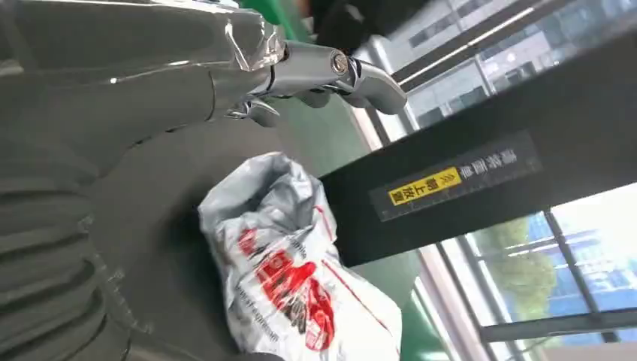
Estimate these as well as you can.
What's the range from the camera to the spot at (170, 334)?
~26.4 centimeters

